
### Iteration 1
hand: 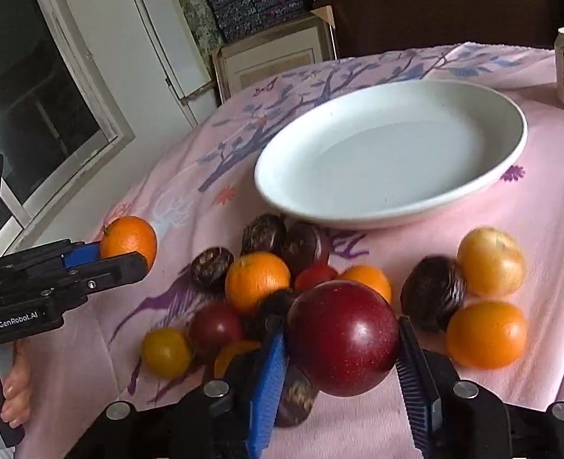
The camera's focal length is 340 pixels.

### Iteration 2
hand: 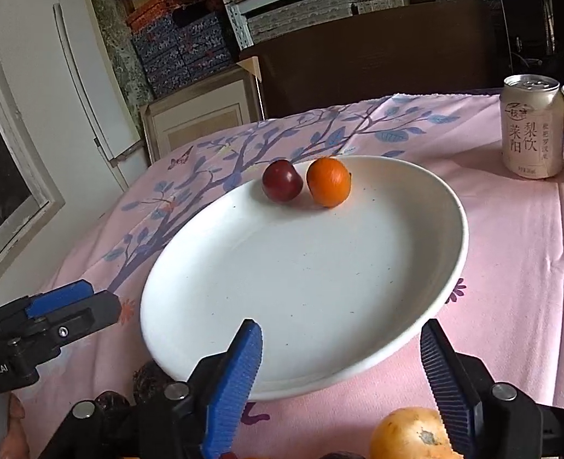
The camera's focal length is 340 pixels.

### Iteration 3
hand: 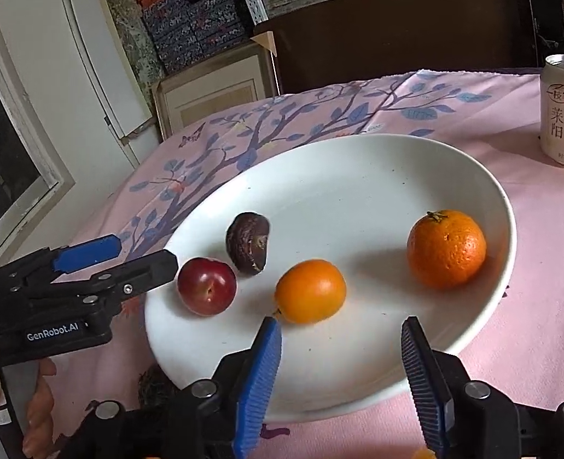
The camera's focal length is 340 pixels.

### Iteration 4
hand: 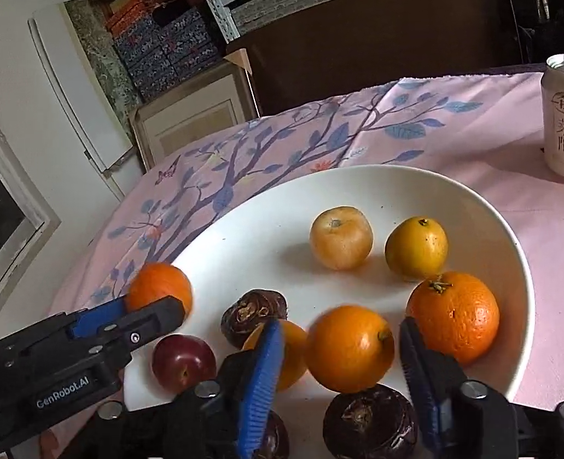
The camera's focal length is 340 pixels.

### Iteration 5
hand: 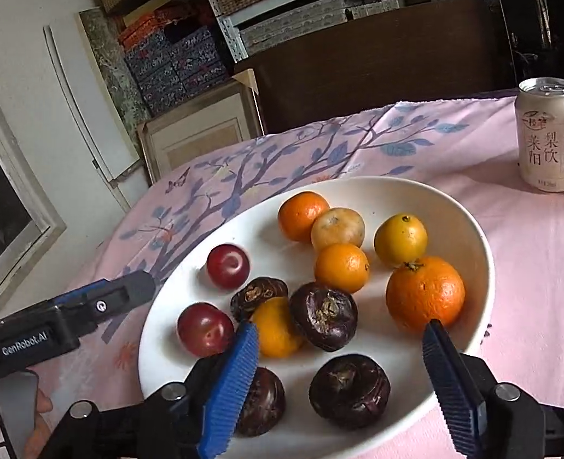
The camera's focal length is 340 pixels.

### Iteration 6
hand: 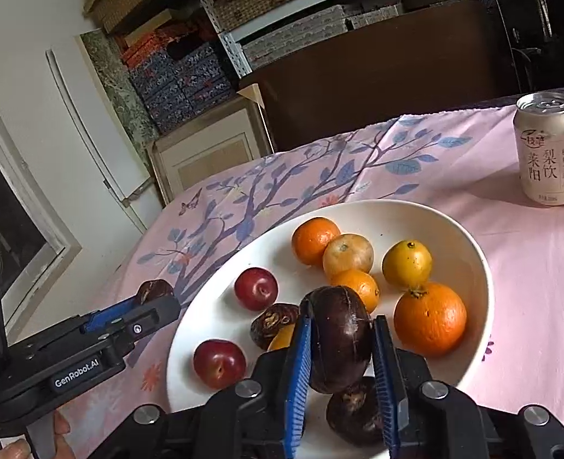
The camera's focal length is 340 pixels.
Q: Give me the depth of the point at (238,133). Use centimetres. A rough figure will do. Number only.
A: 125
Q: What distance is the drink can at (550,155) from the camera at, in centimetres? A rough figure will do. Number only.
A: 20
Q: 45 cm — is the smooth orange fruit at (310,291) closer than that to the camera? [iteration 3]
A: yes
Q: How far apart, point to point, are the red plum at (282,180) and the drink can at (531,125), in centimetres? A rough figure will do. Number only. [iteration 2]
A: 24
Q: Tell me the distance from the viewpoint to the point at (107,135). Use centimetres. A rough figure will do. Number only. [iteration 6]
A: 137
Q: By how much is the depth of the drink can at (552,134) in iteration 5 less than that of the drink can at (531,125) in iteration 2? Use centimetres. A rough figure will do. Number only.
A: 3
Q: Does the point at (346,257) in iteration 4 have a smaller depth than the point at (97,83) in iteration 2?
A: yes
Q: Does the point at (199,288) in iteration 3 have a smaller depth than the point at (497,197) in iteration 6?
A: yes
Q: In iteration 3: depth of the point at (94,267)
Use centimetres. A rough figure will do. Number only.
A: 37
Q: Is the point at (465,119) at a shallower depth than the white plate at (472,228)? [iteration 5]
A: no
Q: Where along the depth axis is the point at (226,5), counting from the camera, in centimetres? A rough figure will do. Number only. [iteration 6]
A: 102
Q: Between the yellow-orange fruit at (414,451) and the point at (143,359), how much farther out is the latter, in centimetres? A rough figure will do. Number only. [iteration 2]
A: 15
